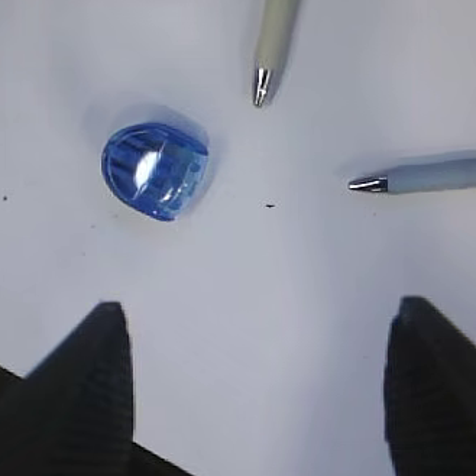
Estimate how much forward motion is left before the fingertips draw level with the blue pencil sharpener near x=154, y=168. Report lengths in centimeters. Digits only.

16.7

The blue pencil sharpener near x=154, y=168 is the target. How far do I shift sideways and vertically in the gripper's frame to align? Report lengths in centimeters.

left: 3.8 / down: 4.7

